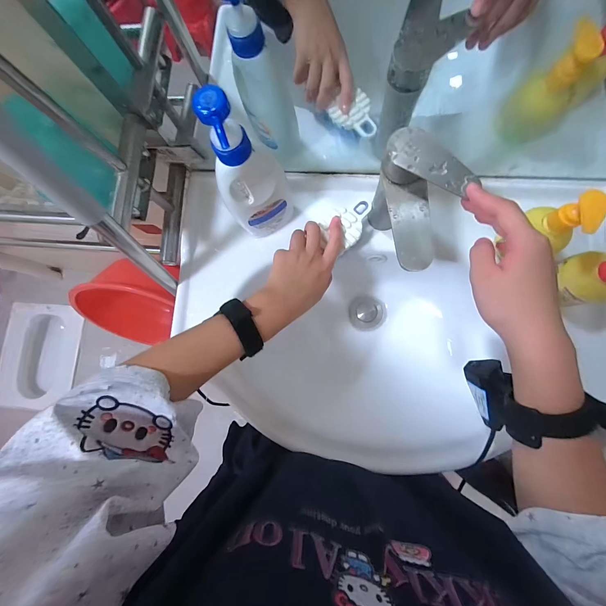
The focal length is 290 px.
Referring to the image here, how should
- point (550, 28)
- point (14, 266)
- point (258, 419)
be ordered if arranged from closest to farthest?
point (258, 419) < point (550, 28) < point (14, 266)

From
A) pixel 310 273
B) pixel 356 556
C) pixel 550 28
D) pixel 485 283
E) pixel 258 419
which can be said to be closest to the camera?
pixel 356 556

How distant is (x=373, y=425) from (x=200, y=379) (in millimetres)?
331

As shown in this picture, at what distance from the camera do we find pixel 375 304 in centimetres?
52.8

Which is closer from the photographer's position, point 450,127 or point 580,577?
point 580,577

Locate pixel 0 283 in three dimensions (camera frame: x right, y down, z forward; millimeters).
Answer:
(-1561, -102, 1476)

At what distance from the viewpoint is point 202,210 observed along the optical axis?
45.1cm

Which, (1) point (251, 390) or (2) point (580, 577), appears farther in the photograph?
(1) point (251, 390)

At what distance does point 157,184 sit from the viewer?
1.444 feet

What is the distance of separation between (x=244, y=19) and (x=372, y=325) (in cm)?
44.6

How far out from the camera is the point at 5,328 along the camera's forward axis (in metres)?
1.464

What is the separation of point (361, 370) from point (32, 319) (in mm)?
1816

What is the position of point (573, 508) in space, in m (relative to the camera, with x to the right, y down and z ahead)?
(0.219, 0.167, 0.233)

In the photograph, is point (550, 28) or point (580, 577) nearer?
point (580, 577)

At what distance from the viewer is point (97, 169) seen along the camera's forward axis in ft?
1.099

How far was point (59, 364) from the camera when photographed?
1530mm

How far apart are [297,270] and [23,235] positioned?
0.584m

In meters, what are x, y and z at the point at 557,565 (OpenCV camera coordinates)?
(0.209, 0.216, 0.235)

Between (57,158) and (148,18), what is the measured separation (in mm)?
222

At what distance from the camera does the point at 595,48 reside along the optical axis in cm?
30.1

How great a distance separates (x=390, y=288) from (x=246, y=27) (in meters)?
0.403

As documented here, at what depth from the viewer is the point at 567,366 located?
0.764 ft

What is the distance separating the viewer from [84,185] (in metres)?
0.322
